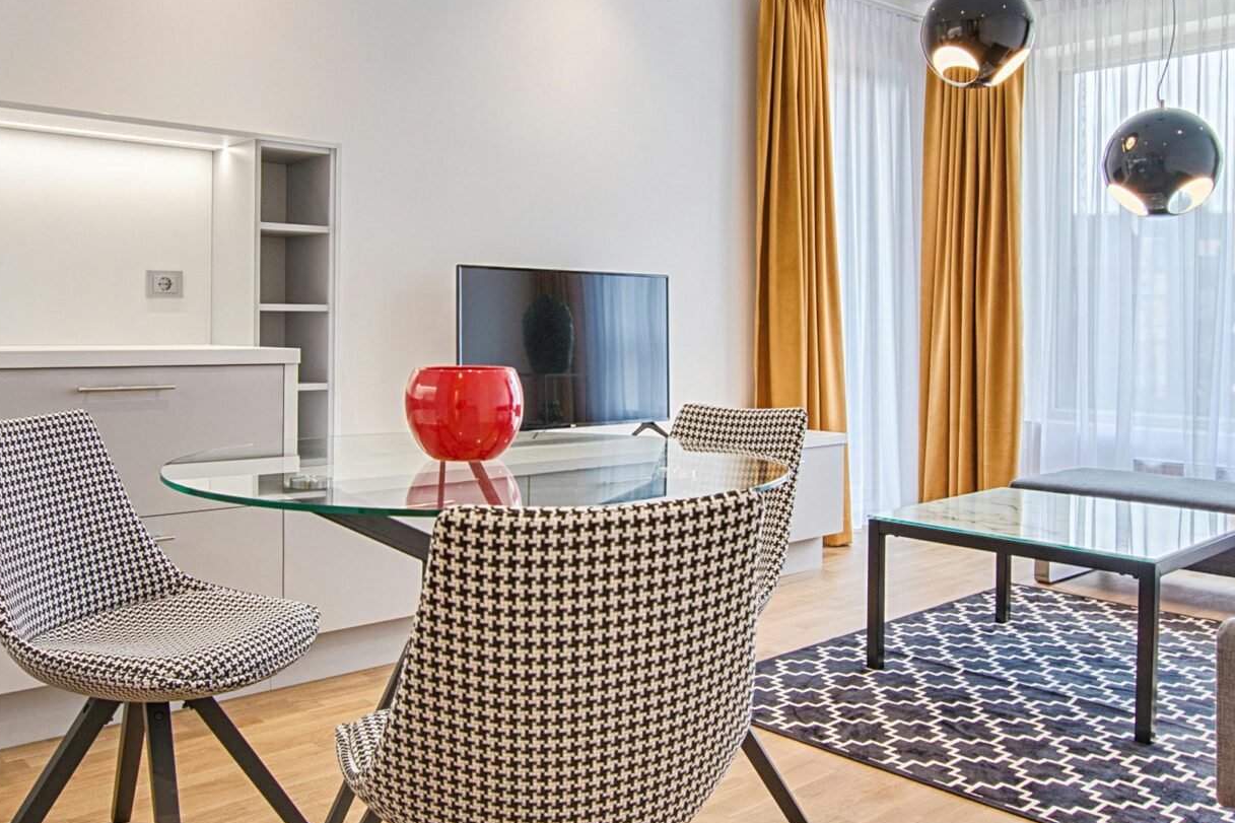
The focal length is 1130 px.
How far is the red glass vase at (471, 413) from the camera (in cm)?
208.4
